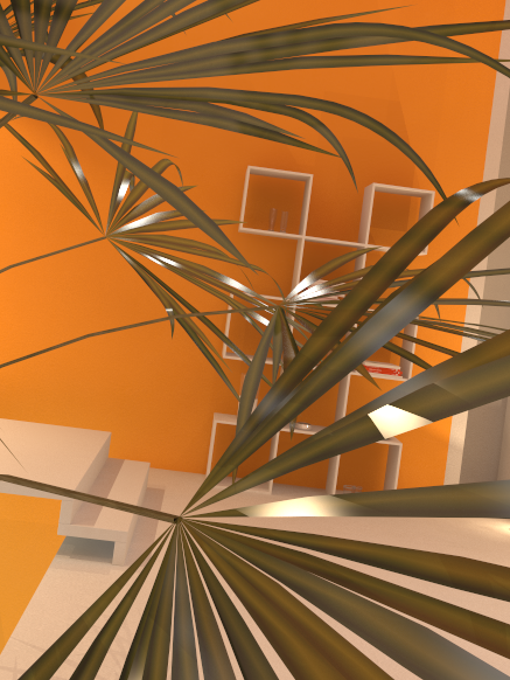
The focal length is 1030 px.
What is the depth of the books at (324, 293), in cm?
658.3
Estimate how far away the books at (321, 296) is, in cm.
659.3
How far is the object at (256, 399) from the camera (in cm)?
656.0
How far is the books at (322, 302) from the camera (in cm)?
657.9
